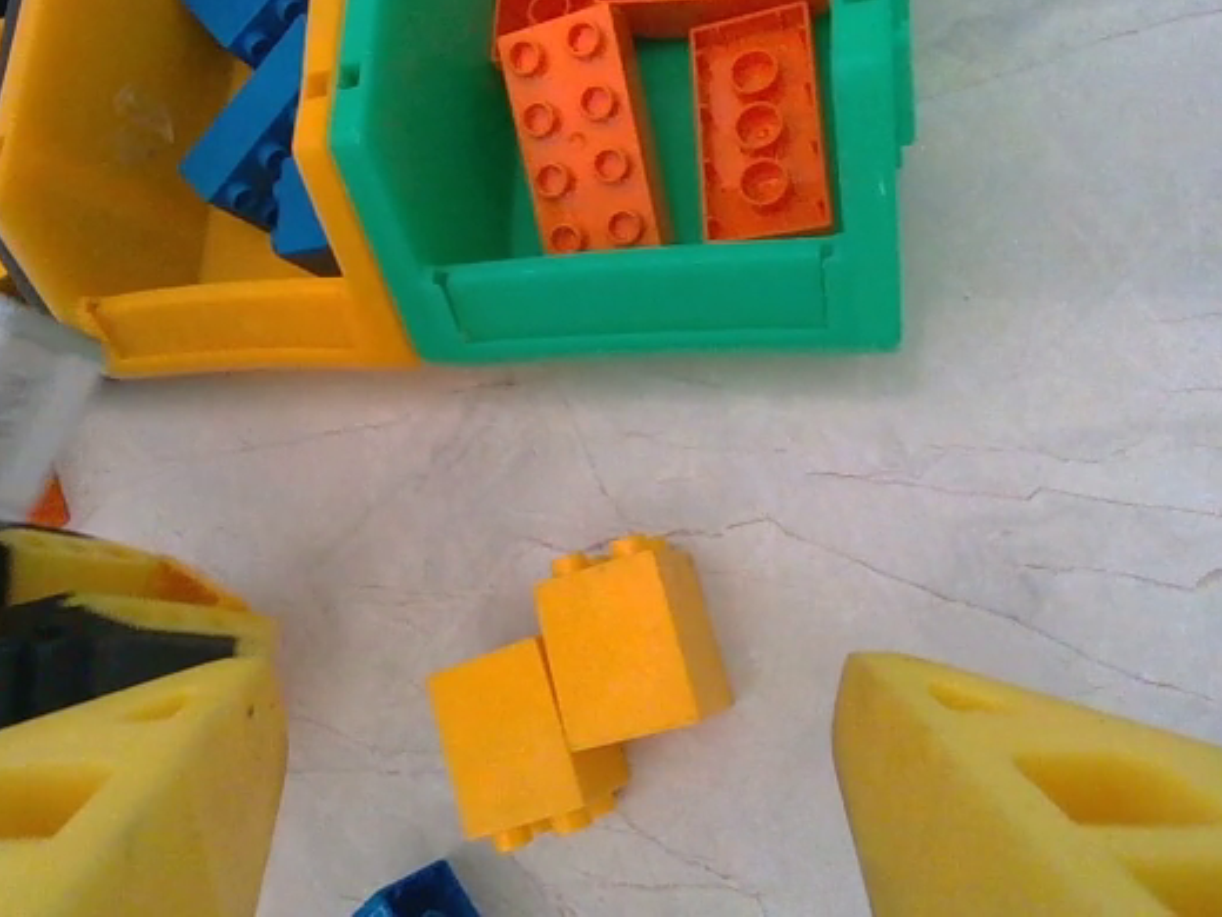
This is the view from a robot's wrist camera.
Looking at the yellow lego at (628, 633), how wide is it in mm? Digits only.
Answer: 40
